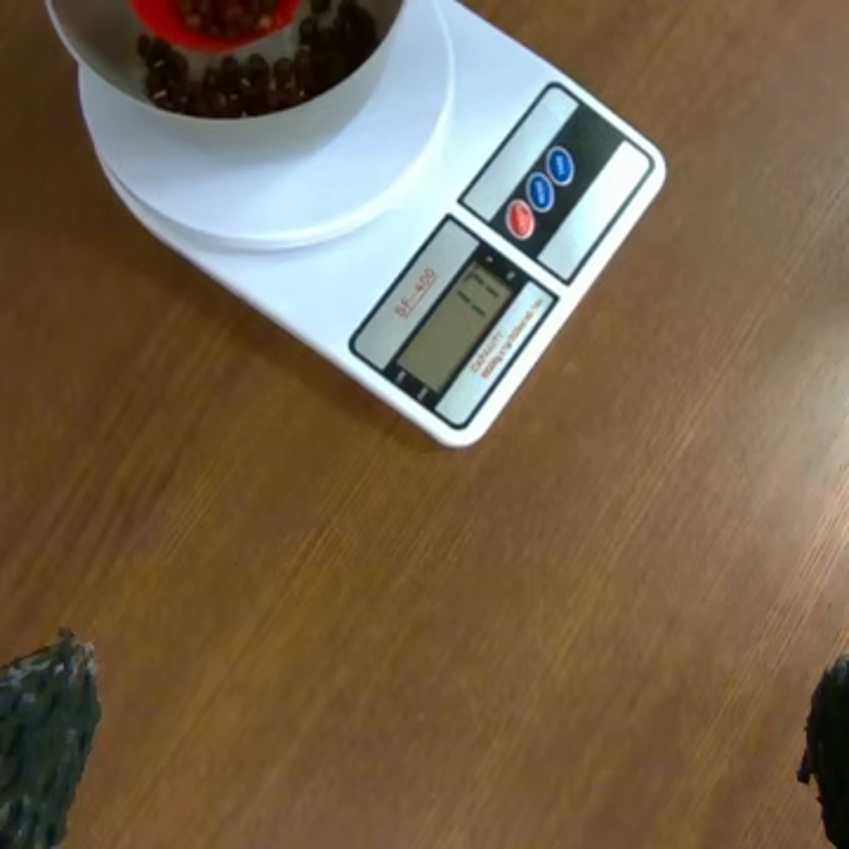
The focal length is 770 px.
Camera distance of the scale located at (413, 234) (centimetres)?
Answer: 29.9
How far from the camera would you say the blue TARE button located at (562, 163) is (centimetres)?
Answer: 31.1
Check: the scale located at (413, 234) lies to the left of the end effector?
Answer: yes
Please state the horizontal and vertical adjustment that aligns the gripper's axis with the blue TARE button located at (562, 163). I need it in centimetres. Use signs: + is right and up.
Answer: (+4.0, +3.1)
